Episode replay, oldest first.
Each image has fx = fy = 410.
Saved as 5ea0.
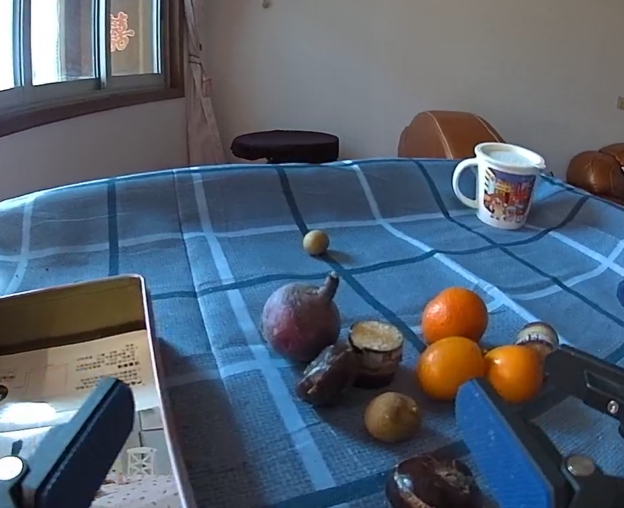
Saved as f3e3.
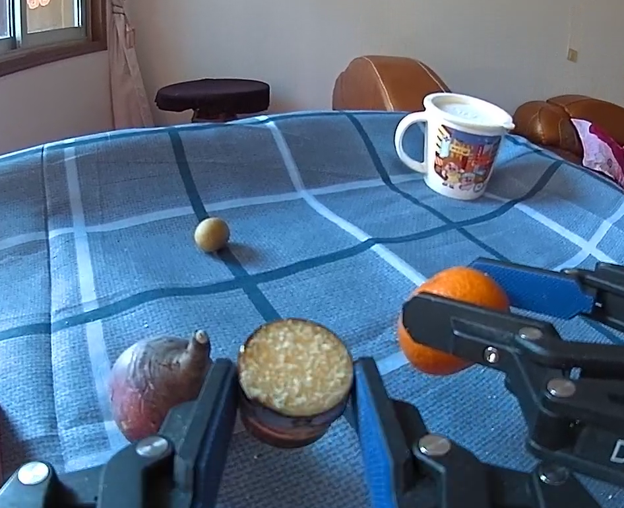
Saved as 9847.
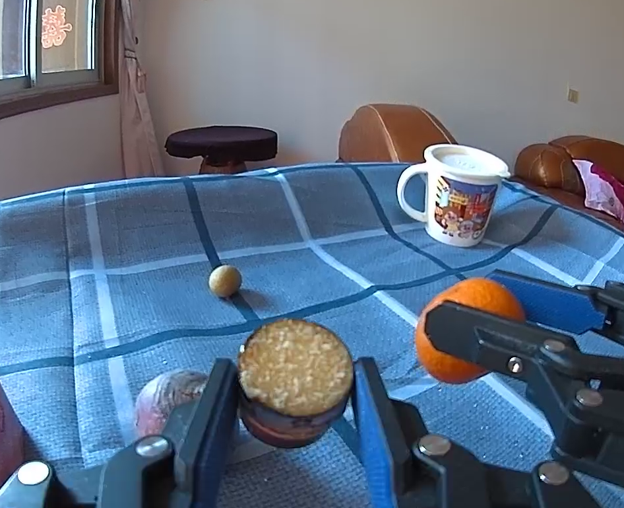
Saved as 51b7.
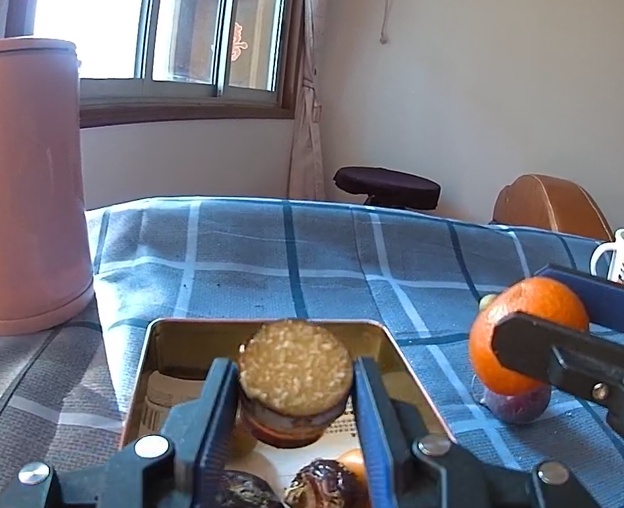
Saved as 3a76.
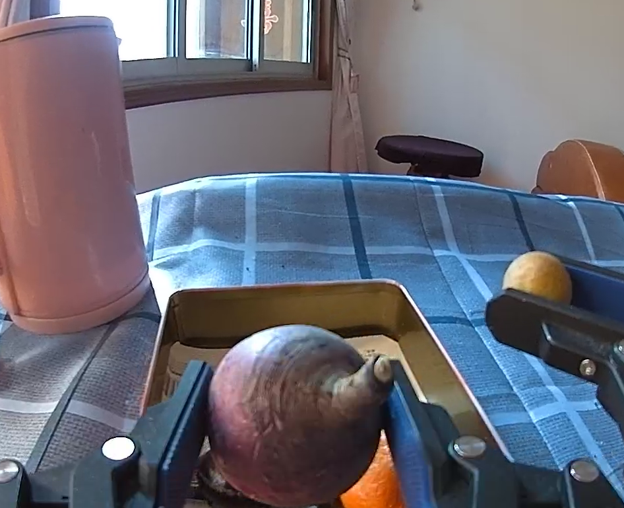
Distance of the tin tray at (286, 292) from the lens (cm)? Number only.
26
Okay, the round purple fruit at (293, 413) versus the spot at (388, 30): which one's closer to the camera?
round purple fruit at (293, 413)
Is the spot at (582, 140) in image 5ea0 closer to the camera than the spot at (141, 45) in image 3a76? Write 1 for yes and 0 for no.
0
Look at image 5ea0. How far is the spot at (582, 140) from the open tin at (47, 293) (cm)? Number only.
301
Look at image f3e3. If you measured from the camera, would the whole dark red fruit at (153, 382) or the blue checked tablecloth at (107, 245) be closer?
whole dark red fruit
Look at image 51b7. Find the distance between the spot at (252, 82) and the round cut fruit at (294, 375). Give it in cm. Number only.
228
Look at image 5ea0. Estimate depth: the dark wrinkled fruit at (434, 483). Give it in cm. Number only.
14
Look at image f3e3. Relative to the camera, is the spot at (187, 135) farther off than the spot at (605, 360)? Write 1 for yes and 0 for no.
1
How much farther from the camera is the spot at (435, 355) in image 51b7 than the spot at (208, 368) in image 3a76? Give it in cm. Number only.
20
